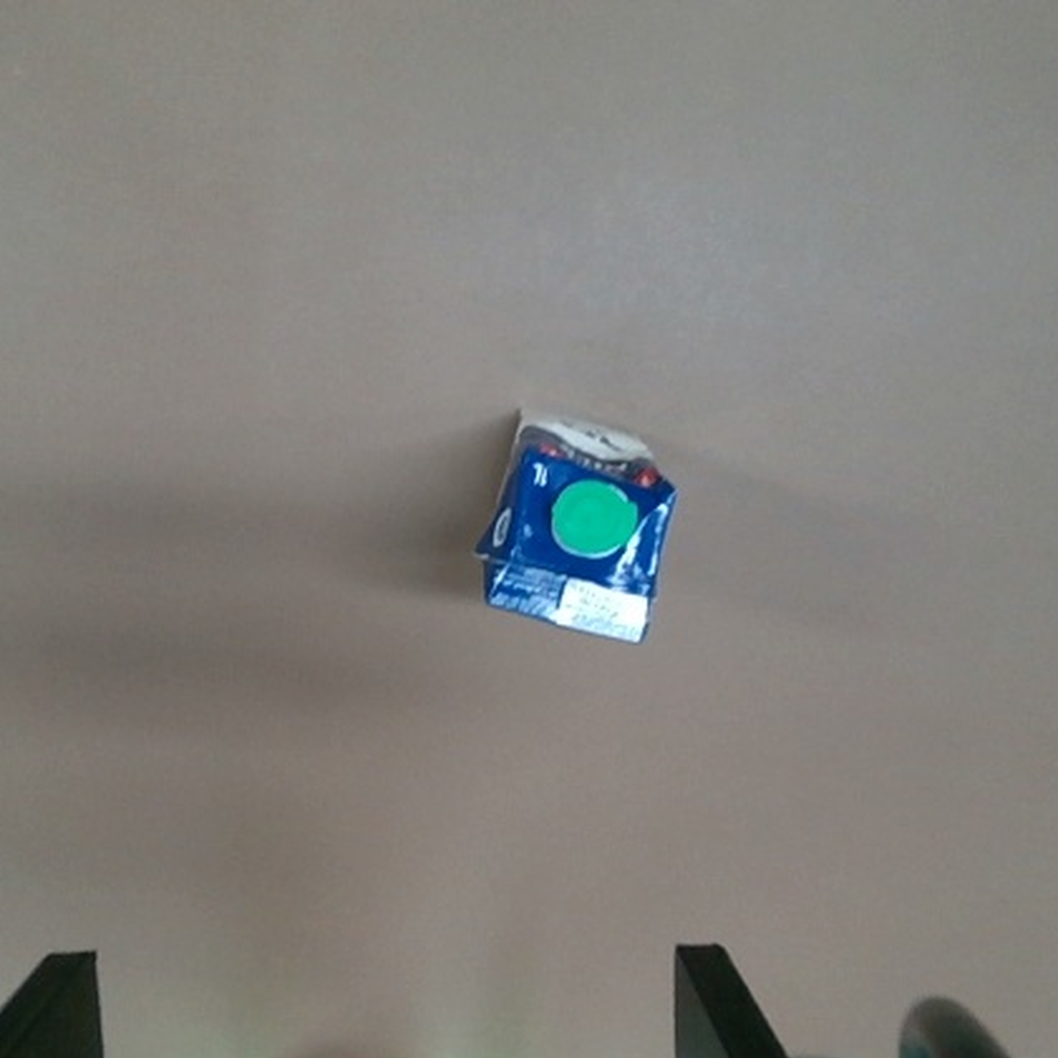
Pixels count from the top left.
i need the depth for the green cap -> 0.417 metres
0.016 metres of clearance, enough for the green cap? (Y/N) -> N
